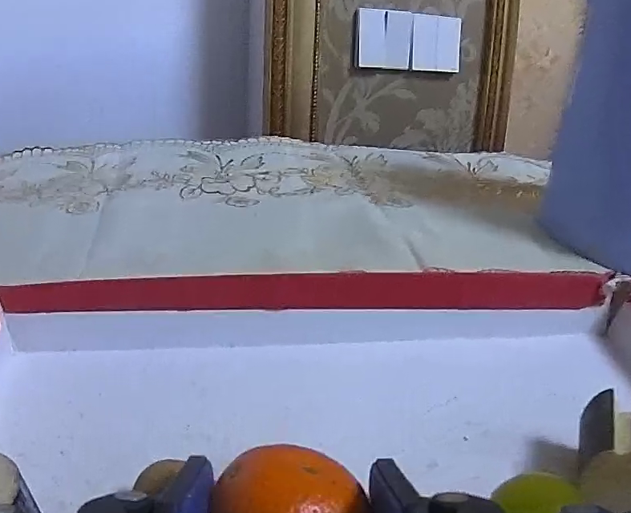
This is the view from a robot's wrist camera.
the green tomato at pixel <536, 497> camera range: 15.7 cm
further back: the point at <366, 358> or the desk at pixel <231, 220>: the desk at pixel <231, 220>
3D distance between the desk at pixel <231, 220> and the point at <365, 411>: 21.1 cm
